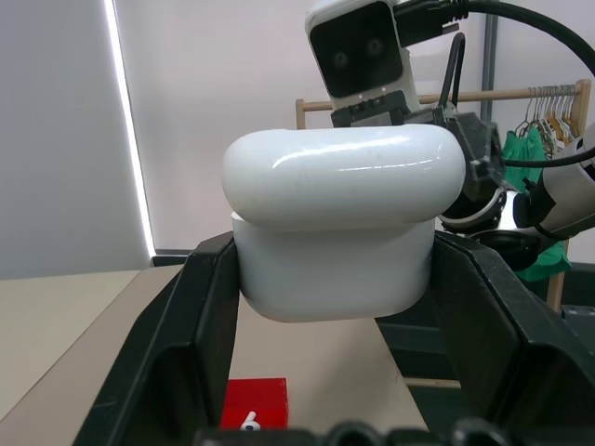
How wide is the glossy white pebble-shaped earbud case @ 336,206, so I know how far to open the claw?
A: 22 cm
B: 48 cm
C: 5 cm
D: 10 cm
C
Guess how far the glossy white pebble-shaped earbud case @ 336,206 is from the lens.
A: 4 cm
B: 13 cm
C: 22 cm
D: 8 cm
D
